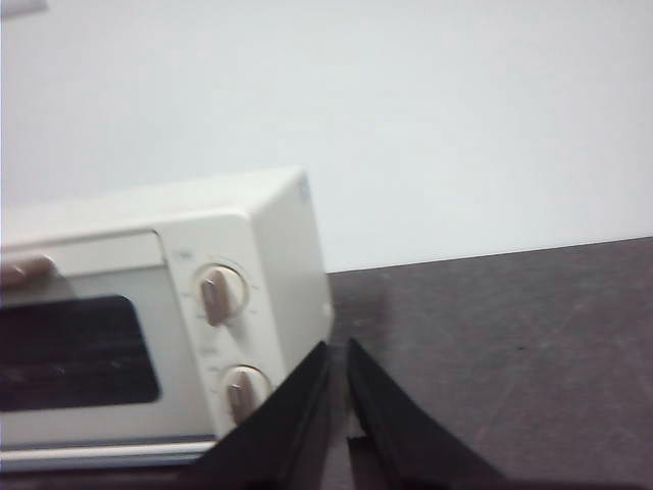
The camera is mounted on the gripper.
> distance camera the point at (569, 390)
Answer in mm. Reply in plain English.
The point at (569, 390) sits 387 millimeters from the camera.
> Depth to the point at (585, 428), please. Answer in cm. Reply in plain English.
In camera coordinates, the point at (585, 428) has a depth of 34.3 centimeters.
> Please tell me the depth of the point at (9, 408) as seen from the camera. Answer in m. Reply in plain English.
The point at (9, 408) lies at roughly 0.366 meters from the camera.
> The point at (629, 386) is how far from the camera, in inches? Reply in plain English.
The point at (629, 386) sits 14.9 inches from the camera.
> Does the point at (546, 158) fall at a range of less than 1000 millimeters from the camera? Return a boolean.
True
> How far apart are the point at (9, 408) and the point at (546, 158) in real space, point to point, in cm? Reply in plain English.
The direct distance between the point at (9, 408) and the point at (546, 158) works out to 69.3 centimeters.
